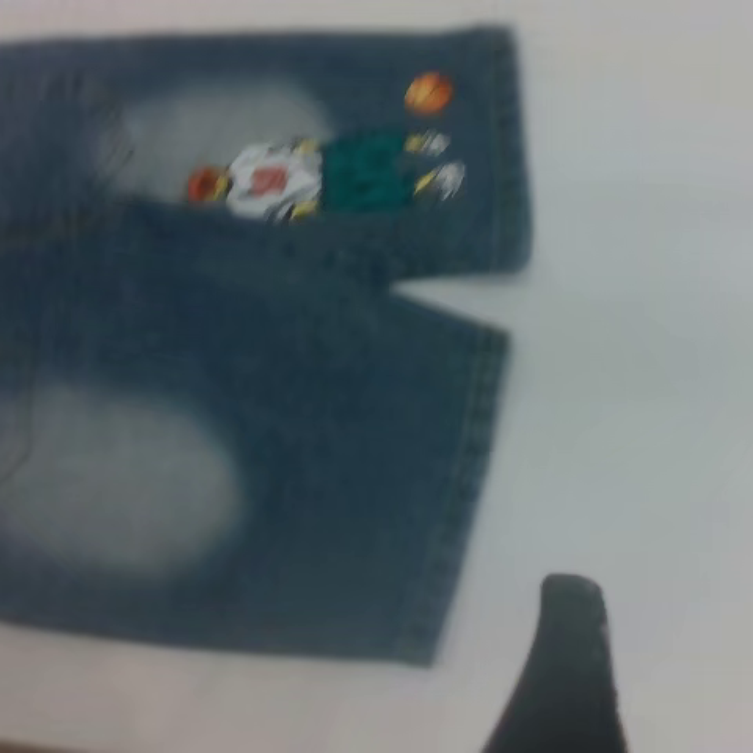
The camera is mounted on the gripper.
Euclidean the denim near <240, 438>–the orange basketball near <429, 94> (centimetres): 24.5
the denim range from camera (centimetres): 53.0
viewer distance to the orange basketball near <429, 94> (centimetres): 60.0
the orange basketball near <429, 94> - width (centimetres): 2.6
